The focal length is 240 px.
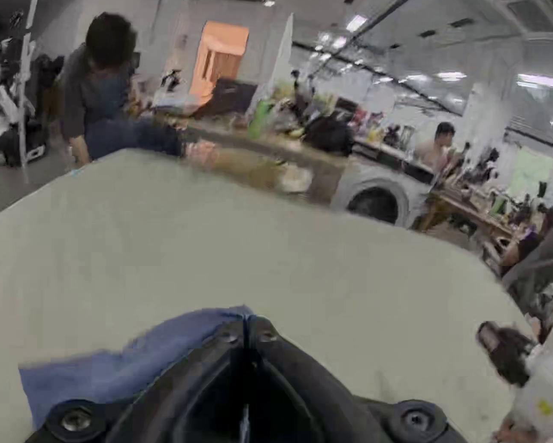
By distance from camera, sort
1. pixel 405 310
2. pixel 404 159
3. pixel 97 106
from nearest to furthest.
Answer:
1. pixel 405 310
2. pixel 97 106
3. pixel 404 159

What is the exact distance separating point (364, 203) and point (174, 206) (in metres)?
1.12

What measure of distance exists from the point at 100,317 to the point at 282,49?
21.908 ft

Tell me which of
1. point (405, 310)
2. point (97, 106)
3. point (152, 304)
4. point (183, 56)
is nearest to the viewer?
point (152, 304)

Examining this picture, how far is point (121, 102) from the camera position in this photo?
1.03 meters

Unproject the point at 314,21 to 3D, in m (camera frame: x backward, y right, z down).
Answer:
(-5.724, 1.381, -5.950)

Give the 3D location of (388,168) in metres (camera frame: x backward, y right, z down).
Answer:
(-1.261, 0.627, -0.284)

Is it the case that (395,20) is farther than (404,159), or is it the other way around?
(395,20)

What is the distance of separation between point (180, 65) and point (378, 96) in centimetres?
600.9

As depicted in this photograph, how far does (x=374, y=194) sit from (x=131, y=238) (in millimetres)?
1293

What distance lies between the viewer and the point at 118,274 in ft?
1.27

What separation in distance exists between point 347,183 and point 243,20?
5.59 metres

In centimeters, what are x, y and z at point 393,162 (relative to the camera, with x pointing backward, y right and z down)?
(-124.7, 65.7, -31.6)

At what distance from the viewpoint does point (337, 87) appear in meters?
6.76

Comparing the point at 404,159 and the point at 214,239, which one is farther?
the point at 404,159

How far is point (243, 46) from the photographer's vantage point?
15.813 feet

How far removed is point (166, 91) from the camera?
2.85m

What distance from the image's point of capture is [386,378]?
0.39 metres

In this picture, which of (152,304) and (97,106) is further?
(97,106)

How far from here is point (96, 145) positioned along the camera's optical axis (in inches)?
37.43

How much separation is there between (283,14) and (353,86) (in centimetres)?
331.6

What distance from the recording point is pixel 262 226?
2.377 feet

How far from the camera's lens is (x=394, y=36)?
5.85 meters
